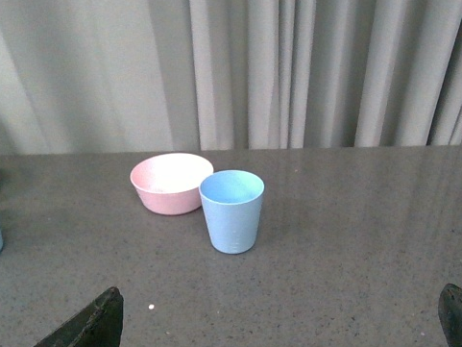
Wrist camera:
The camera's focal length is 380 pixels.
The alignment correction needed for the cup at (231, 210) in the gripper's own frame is 1.1 inches left and 5.7 inches down.
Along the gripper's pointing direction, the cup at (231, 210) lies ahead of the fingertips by 11.5 inches.
